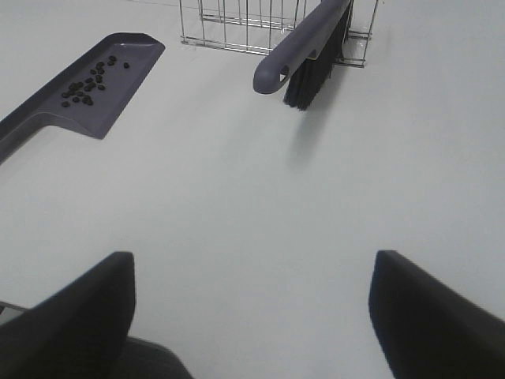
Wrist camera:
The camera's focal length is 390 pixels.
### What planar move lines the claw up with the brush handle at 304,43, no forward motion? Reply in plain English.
Centering the claw on the brush handle at 304,43 means moving it 63 millimeters right and 52 millimeters up.

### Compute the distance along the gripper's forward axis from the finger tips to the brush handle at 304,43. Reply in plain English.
The gripper's remaining advance to be level with the brush handle at 304,43 is 350 millimeters.

